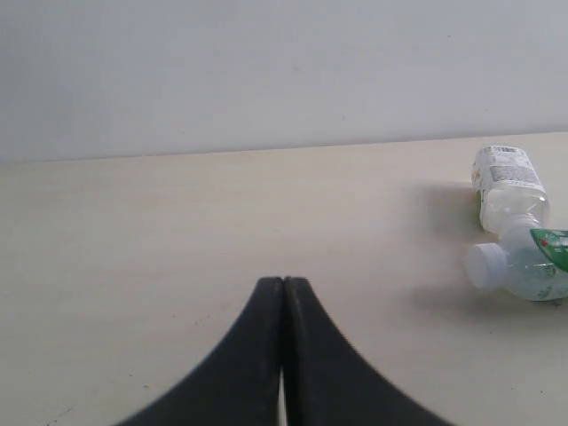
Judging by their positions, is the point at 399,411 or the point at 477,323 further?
the point at 477,323

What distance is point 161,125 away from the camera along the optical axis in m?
0.67

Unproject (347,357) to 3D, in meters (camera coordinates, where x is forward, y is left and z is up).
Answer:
(0.079, -0.012, -0.029)

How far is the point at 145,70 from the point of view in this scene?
0.62m

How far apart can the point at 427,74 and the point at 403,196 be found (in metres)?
0.24

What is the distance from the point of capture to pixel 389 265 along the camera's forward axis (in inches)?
17.61

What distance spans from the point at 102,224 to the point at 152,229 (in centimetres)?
6.0

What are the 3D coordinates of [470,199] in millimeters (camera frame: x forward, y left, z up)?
(565, -242, -8)

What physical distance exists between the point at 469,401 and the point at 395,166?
0.38 metres

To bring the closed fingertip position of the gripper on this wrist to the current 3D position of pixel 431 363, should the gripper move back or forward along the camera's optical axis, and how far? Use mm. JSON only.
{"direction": "forward", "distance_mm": 224}

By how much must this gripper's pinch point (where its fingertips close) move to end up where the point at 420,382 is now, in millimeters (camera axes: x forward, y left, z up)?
(209, -101, -110)

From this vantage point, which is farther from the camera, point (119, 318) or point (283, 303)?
point (119, 318)

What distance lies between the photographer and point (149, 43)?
60.4cm

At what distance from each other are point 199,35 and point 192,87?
0.242 ft

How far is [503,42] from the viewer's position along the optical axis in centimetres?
68.5

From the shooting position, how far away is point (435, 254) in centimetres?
46.3

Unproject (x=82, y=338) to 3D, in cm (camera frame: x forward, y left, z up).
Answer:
(36.8, 16.7, -12.1)

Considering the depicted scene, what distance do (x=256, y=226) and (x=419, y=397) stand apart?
0.834 ft

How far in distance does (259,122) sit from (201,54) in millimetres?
133

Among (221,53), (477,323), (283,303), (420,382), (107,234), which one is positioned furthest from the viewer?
(221,53)

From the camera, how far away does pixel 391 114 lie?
717 mm

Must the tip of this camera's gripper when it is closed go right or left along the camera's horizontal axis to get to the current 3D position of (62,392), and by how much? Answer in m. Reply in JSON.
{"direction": "left", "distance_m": 0.163}

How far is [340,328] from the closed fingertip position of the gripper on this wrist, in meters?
0.27

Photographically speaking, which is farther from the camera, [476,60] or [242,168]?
[476,60]

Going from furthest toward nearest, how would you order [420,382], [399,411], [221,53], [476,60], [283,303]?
[476,60] > [221,53] > [420,382] > [283,303] > [399,411]

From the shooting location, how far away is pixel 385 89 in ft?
2.27

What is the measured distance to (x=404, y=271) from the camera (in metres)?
0.44
